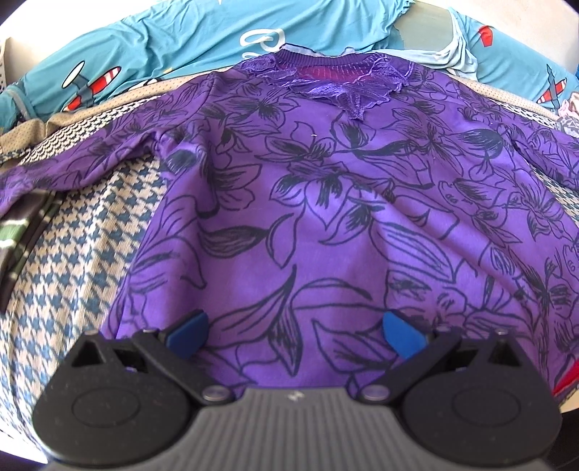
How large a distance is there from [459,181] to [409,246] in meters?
0.109

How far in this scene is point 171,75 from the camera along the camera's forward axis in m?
0.352

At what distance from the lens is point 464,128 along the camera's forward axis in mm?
269

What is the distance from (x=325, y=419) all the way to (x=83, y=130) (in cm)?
49.9

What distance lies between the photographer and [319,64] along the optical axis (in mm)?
344

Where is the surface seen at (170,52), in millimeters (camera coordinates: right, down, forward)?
(-217, -339, 336)

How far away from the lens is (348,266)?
6.39 inches

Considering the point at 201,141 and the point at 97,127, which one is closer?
the point at 201,141

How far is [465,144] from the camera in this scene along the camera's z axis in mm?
253

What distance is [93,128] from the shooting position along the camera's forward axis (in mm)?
309

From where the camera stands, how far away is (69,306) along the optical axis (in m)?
0.149

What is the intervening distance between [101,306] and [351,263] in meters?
0.175

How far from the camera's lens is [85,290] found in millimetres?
154

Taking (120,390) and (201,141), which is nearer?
(120,390)

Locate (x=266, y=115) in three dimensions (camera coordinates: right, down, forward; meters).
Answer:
(-0.033, -0.151, 0.278)

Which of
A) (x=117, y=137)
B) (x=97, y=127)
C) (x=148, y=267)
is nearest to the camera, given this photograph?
(x=148, y=267)

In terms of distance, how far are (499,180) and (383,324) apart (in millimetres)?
221
